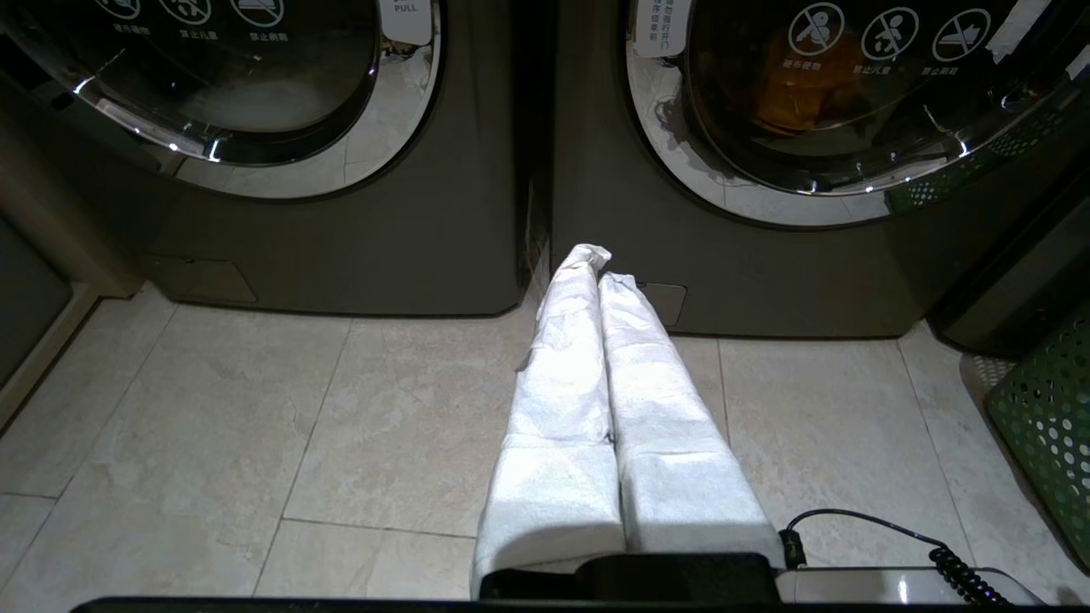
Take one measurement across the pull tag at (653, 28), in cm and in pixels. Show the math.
Physical size ≈ 5.4 cm
Endpoints: (635, 28), (686, 28)
Apparent size = 686 - 635 = 51 px
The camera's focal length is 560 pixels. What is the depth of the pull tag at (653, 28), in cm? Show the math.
Depth = focal length * physical size / apparent size = 560 * 5.4 / 51 = 59.3 cm
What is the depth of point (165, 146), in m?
0.751
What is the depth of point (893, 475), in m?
0.911
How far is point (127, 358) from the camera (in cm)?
106.3
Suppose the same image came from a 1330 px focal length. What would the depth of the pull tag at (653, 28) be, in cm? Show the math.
Depth = focal length * physical size / apparent size = 1330 * 5.4 / 51 = 140.8 cm
